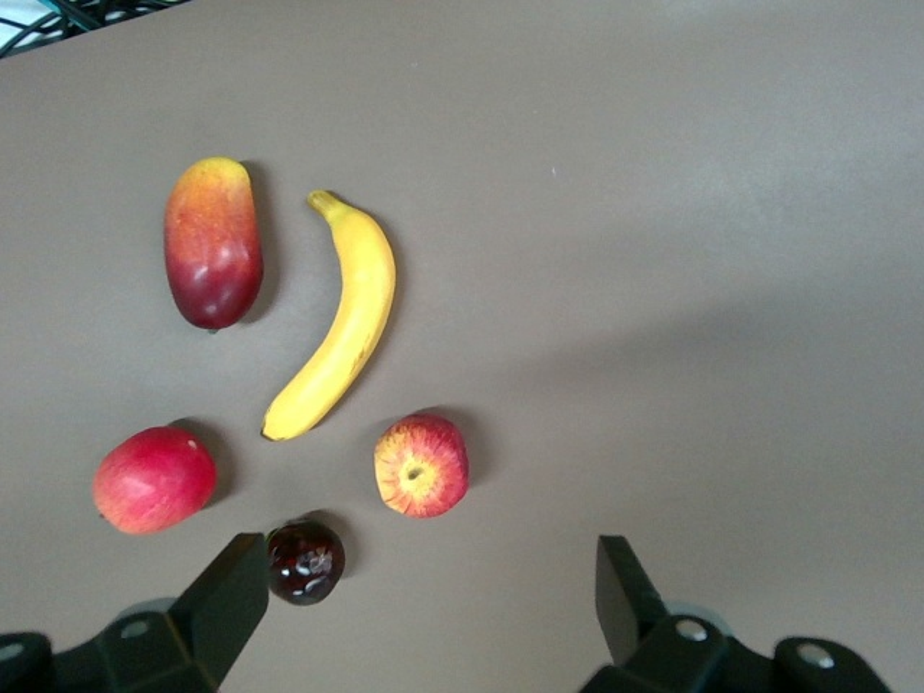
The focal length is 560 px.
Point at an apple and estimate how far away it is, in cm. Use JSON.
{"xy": [422, 461], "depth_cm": 38.1}
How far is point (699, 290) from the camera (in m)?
0.42
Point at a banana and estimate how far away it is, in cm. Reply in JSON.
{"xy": [328, 374], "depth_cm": 40.2}
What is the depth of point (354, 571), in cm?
46.1
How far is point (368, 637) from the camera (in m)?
0.47
